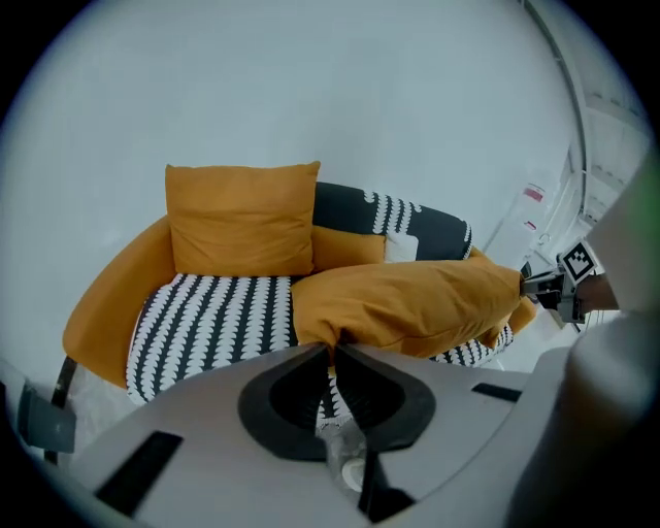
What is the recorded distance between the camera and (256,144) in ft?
1.492

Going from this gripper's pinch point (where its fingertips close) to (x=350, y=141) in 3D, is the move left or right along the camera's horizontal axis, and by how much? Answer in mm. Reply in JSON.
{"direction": "right", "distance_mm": 82}

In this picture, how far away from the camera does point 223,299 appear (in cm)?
39.7

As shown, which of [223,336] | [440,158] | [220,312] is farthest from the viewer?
[440,158]

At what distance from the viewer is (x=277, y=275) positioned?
505 millimetres

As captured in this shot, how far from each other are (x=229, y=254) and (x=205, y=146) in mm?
433

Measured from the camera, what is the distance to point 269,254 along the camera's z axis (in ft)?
1.482

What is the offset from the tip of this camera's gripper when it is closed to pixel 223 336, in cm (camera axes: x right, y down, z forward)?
(-25.8, 12.1, 20.9)

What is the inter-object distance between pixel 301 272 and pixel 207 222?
329mm

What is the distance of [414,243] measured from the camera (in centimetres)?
68.2

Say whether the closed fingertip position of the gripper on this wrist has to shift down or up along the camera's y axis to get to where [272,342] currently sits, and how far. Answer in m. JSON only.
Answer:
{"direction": "down", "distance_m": 0.132}

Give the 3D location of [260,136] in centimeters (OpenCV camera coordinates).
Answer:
(-23.6, -46.1, 44.0)

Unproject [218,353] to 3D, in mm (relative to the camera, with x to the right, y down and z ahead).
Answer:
(-249, 203, 288)

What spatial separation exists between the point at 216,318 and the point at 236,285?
0.129 metres

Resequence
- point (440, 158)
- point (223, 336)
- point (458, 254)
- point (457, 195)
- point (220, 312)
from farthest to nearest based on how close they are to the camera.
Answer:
1. point (458, 254)
2. point (457, 195)
3. point (440, 158)
4. point (220, 312)
5. point (223, 336)

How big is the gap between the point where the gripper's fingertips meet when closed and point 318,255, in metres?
0.459

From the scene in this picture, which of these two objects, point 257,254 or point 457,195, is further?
point 457,195

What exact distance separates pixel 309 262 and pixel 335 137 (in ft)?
1.561

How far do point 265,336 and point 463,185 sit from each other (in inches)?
45.14

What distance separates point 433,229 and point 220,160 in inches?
39.87

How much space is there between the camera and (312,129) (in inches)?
17.92

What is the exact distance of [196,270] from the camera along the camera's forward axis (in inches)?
17.07

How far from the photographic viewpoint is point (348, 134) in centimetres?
48.0

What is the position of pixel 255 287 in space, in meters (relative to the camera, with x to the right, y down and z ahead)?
(-0.222, 0.070, 0.460)

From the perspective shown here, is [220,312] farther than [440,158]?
No

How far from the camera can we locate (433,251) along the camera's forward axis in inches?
29.63

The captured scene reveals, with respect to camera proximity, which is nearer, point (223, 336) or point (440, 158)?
point (223, 336)
